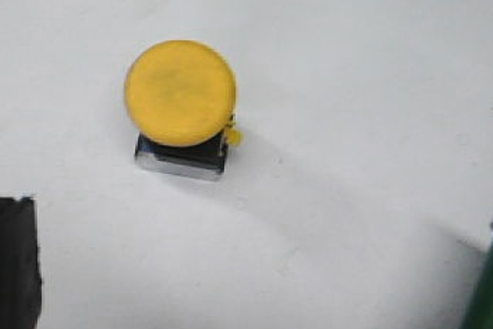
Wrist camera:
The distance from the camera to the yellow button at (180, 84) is 23.7 cm.
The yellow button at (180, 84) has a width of 3.6 cm.
